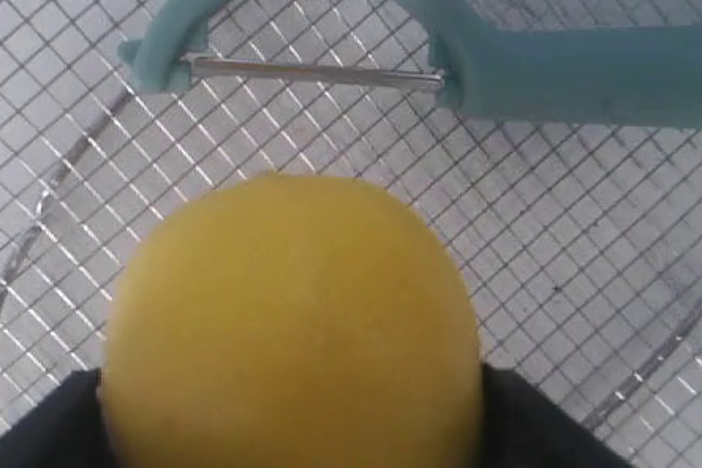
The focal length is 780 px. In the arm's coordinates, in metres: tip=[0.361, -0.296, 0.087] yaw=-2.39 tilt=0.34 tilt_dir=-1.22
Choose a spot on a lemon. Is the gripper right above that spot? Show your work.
Lemon: at (294, 386)
Spot straight below the gripper: (294, 425)
Gap right in the picture ≈ -0.004 m
Gap up in the picture ≈ 0.013 m
Picture right, in the arm's axes = (cos(yaw), sin(yaw)) = (cos(-2.39), sin(-2.39)) = (-0.731, -0.683)
Picture up, in the arm's axes = (-sin(yaw), cos(yaw)) = (0.683, -0.731)
Move = gap right · picture right + gap up · picture up = -0.004 · (-0.731, -0.683) + 0.013 · (0.683, -0.731) = (0.012, -0.007) m
New position = tip + move = (0.361, -0.296) + (0.012, -0.007) = (0.373, -0.303) m
Length of the move = √(0.012² + (-0.007)²) = 0.014 m
Lined up (within 0.02 m)? 0.014 < 0.02, so yes
